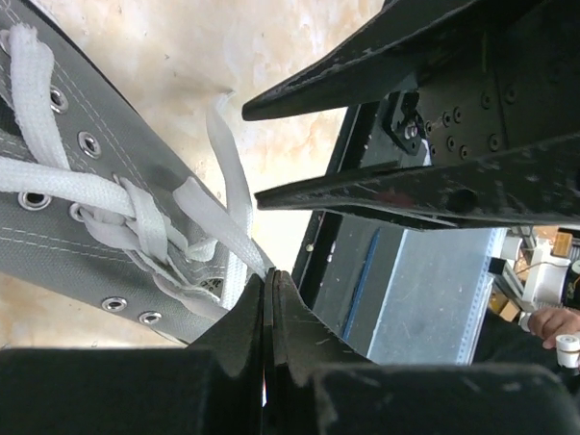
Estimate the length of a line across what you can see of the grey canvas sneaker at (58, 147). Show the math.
Actual size ≈ 7.7 cm
Edges: (13, 274), (89, 60)
Size in the image = √((89 - 13)² + (274 - 60)²) = 227 px
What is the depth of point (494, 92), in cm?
13.7
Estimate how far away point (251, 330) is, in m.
0.09
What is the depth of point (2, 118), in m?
0.12
